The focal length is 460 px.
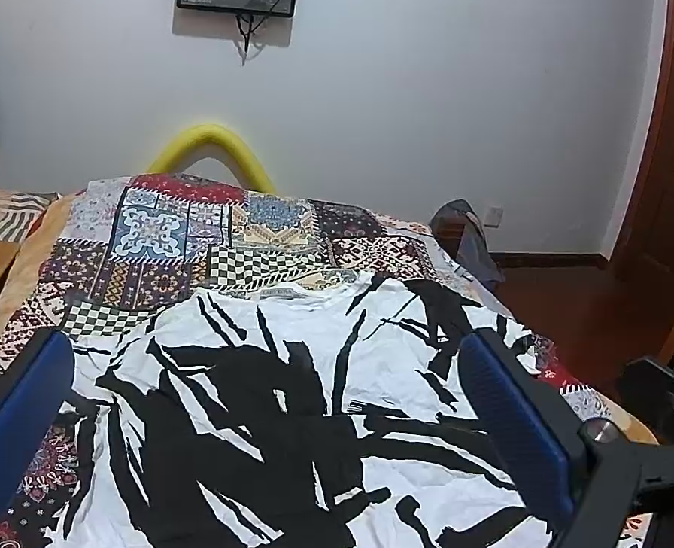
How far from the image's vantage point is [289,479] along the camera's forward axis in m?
0.340

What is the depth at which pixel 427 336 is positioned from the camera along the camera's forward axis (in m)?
0.583

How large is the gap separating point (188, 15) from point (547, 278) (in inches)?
79.64

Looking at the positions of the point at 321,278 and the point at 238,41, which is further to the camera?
the point at 238,41

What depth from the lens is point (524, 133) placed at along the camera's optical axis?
1908mm

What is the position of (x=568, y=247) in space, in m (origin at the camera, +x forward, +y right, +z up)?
(2.330, 1.284, 0.102)

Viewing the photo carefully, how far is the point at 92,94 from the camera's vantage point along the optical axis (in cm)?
139.6

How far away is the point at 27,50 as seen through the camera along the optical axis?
48.85 inches

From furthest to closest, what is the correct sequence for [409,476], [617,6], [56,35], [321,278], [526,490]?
[617,6]
[56,35]
[321,278]
[409,476]
[526,490]

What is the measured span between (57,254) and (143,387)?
1.297ft

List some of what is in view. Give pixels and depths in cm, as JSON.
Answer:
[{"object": "bed", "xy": [233, 234], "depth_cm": 87.7}, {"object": "black-and-white T-shirt", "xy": [280, 438], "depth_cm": 37.6}, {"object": "patchwork bedspread", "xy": [144, 242], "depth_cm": 76.8}]

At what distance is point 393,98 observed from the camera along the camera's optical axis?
1.683 meters

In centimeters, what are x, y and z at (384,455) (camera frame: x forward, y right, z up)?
(37.7, 4.5, -15.7)

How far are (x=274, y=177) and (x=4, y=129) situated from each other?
109.1 cm

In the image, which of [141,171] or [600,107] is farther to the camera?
[600,107]

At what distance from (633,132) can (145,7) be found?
2.452 m

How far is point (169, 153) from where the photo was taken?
154.7 centimetres

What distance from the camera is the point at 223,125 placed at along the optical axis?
1.577 metres
